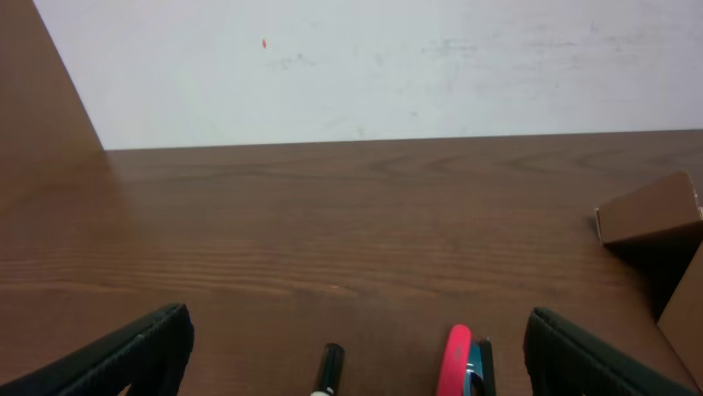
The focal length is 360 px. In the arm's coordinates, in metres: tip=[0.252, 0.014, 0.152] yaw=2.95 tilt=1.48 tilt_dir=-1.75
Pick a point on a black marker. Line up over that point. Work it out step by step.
Black marker: at (333, 358)
Going straight down, the gripper lands: below the image
Offset right in the image ≈ -0.025 m
Offset up in the image ≈ 0.094 m
Image right, in the arm's axes = (cos(yaw), sin(yaw)) = (cos(2.95), sin(2.95)) = (-0.982, 0.190)
Image up, in the arm's axes = (-sin(yaw), cos(yaw)) = (-0.190, -0.982)
Move = offset right · image right + offset up · image up = -0.025 · (-0.982, 0.190) + 0.094 · (-0.190, -0.982) = (0.007, -0.097) m
New position = tip + move = (0.252, 0.014) + (0.007, -0.097) = (0.259, -0.083) m
Length of the move = √(0.007² + (-0.097)²) = 0.097 m
Lined up to begin with (within 0.02 m)? 0.097 ≥ 0.02, so no
